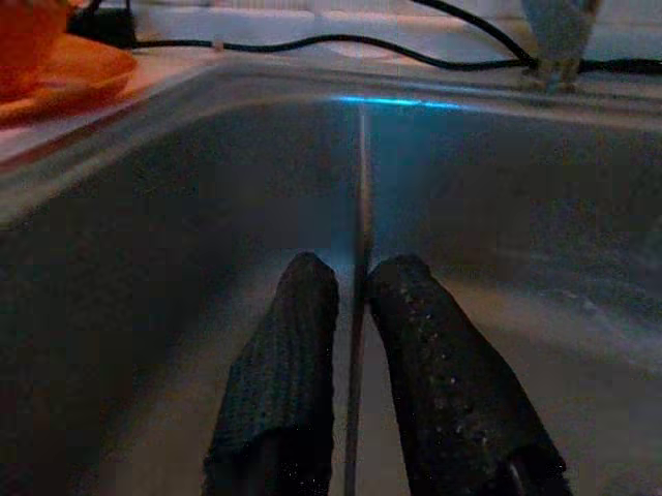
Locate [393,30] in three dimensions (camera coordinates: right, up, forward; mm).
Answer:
(52, 178, 341)

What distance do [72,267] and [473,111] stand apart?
25.7cm

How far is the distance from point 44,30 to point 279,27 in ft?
0.630

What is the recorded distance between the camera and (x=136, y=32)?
1.338 feet

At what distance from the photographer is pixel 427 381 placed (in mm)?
61

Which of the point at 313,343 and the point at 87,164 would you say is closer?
the point at 313,343

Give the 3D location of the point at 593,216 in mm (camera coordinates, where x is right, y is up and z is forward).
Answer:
(184, 19, 287)

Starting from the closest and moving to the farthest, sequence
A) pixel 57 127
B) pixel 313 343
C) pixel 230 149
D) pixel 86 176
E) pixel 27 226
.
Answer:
pixel 313 343 < pixel 27 226 < pixel 86 176 < pixel 57 127 < pixel 230 149

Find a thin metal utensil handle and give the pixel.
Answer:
(360, 186)

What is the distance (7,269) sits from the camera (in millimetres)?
170

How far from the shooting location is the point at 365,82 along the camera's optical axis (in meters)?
0.312

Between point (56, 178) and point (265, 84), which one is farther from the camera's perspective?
point (265, 84)

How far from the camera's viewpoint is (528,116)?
0.270 m

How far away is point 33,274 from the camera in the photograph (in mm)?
179

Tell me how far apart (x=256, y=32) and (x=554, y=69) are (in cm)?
25.8

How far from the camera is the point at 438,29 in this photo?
1.070 feet

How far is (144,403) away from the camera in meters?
0.244

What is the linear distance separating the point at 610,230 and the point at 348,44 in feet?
0.844
